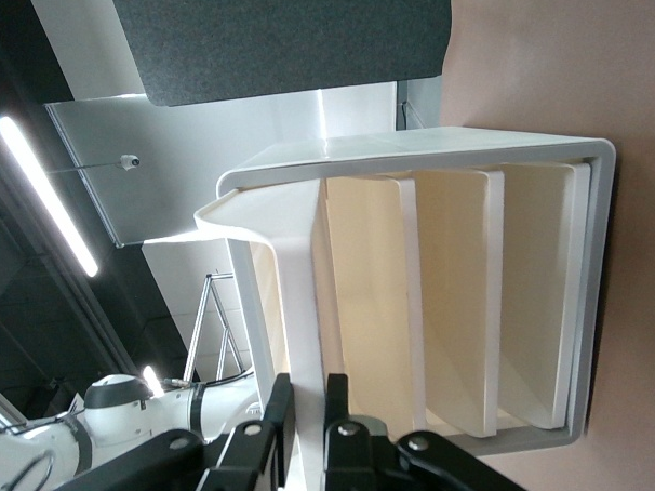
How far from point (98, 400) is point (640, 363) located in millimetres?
623

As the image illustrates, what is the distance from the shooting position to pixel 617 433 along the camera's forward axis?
0.334 meters

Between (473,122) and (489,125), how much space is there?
0.051 meters

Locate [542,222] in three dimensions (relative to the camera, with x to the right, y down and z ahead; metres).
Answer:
(0.185, -0.020, 0.355)

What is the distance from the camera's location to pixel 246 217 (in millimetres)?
177

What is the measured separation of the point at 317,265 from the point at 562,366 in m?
0.319

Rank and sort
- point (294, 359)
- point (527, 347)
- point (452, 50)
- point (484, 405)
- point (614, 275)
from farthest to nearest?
point (452, 50) → point (527, 347) → point (484, 405) → point (614, 275) → point (294, 359)

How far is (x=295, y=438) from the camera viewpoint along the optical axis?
15.3cm

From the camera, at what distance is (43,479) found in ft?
1.607

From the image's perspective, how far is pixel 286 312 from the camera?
0.143m

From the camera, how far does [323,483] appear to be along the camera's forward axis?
0.295 ft

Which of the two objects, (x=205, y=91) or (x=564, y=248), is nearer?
(x=564, y=248)

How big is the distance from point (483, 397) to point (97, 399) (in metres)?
0.505

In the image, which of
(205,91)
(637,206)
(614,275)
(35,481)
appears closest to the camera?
(637,206)

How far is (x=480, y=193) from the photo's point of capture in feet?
1.060

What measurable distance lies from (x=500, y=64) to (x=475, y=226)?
0.808 ft

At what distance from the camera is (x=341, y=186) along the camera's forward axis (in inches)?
12.82

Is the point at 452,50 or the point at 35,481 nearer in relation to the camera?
the point at 35,481

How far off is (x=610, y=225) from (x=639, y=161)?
5.6 centimetres

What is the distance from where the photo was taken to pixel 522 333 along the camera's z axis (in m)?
0.422

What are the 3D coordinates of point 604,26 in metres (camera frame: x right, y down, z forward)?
(0.205, -0.162, 0.306)

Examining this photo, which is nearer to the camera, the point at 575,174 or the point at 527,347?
the point at 575,174

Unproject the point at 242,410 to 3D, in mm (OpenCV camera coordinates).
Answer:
(-124, 242, 611)
